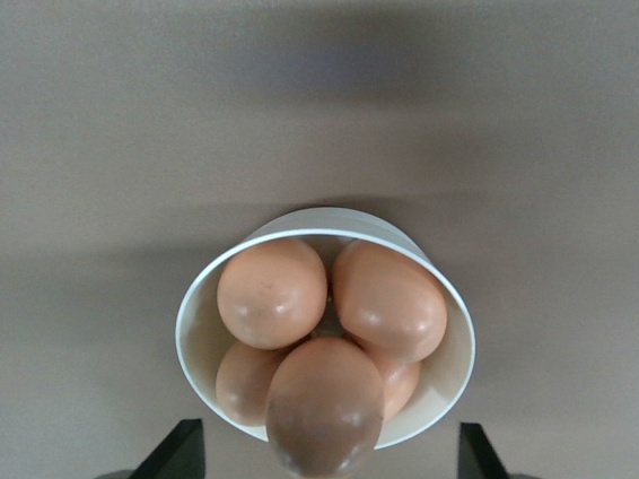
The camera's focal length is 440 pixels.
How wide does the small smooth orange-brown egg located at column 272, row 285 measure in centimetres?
Approximately 4.1cm.
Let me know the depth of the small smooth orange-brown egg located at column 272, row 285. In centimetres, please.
Approximately 15.4cm.
